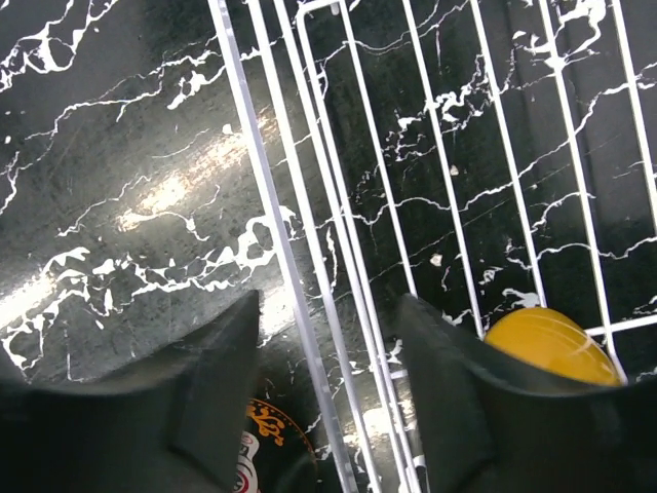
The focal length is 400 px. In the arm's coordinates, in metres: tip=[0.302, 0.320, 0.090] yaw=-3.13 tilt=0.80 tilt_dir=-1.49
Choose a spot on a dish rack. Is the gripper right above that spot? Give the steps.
Dish rack: pixel (302, 61)
Spot straight below the gripper: (340, 275)
Gap right in the image ~ -0.019 m
Gap up in the image ~ 0.116 m
Image right, in the arm's axes = (cos(yaw), sin(yaw)) = (cos(-3.13), sin(-3.13)) = (-1.000, -0.012)
Image up, in the arm's axes = (-sin(yaw), cos(yaw)) = (0.012, -1.000)
Move = gap right * image right + gap up * image up = -0.019 * (-1.000, -0.012) + 0.116 * (0.012, -1.000) = (0.020, -0.116) m
Target = tip + move = (0.302, 0.320) + (0.020, -0.116) = (0.322, 0.204) m
Length of the move = sqrt(0.020**2 + (-0.116)**2) = 0.118 m
Lined up (within 0.02 m)? 0.118 >= 0.02, so no
